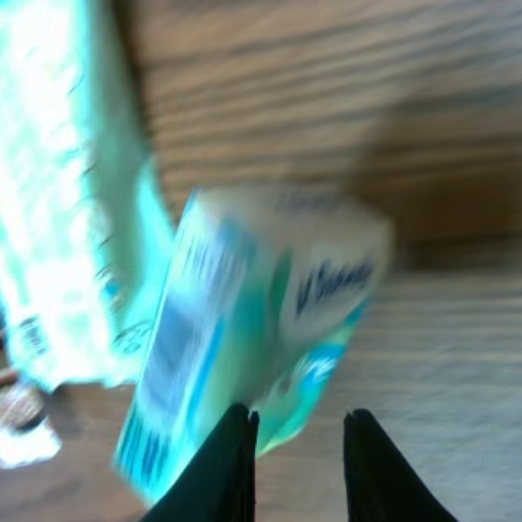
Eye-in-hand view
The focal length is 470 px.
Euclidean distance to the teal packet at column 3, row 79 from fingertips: 115 mm
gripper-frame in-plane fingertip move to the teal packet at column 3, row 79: left: 79 mm; up: 63 mm
